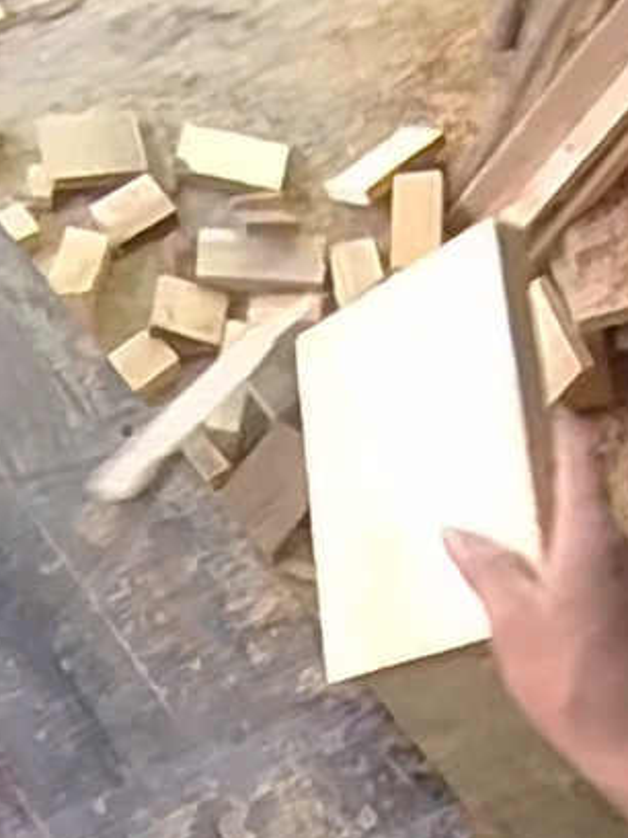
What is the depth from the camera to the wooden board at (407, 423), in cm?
64.3
